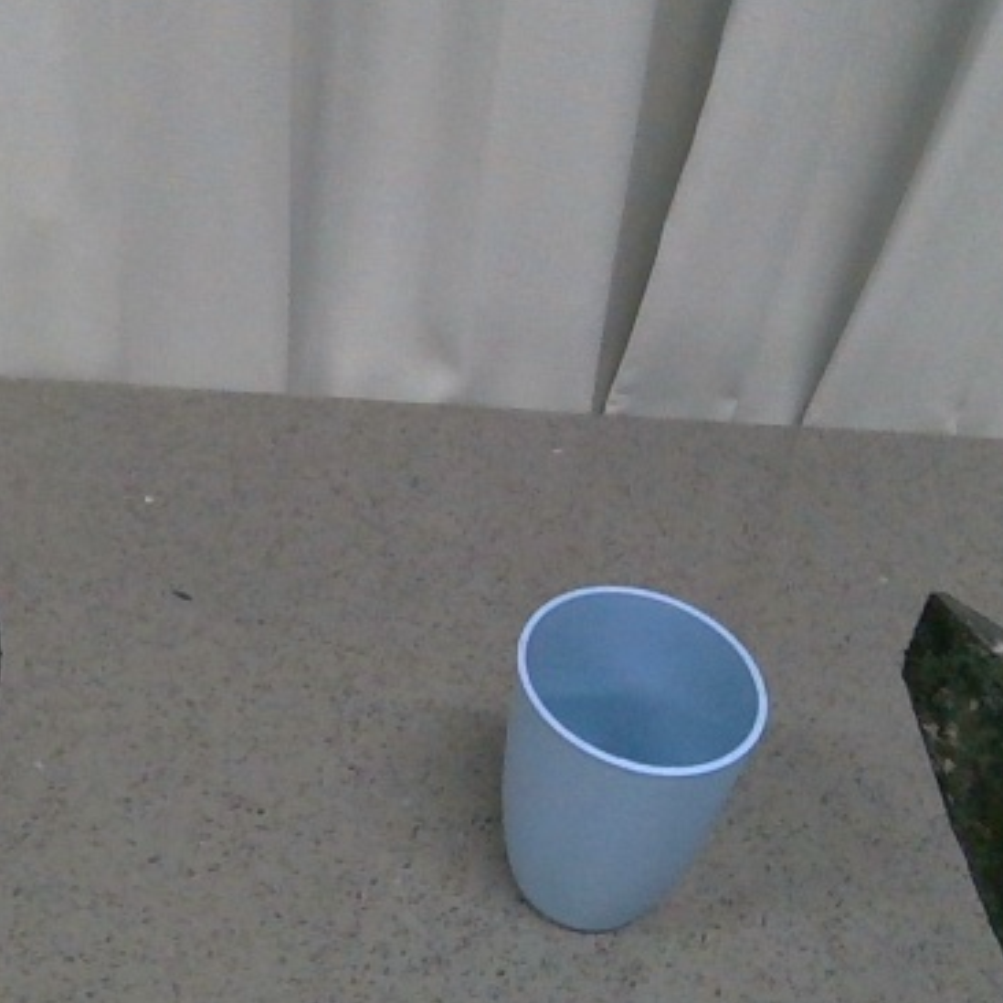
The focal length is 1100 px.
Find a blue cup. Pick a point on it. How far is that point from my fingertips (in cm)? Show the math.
Where the fingertips would meet: pixel (453, 616), depth ≈ 10.2 cm
Blue cup: pixel (637, 719), depth ≈ 39.7 cm
Forward = object depth - fingertip depth = 39.7 - 10.2 = 29.5 cm
Right of the fingertips ≈ 9.7 cm
Down from the fingertips ≈ 9.1 cm
Straight-line distance = sqrt(forward^2 + right^2 + down^2) = sqrt(29.5^2 + 9.7^2 + 9.1^2) = 32.4 cm
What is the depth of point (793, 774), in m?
0.45
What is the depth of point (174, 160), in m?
0.59
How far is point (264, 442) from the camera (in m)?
0.62
